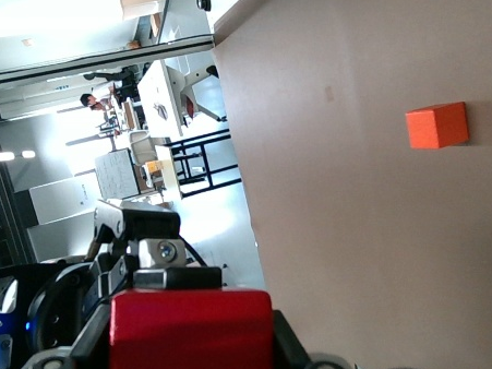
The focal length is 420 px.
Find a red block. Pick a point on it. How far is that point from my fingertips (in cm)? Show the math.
Where the fingertips would meet: at (195, 329), depth ~ 16.4 cm
Red block: at (440, 125), depth ~ 52.2 cm
Forward = object depth - fingertip depth = 52.2 - 16.4 = 35.8 cm
Right of the fingertips ~ 28.1 cm
Down from the fingertips ~ -12.2 cm
Total distance = sqrt(forward**2 + right**2 + down**2) = sqrt(35.8**2 + 28.1**2 + (-12.2)**2) = 47.1 cm
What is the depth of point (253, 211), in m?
1.51
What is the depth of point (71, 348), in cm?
12.8
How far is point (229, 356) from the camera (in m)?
0.13
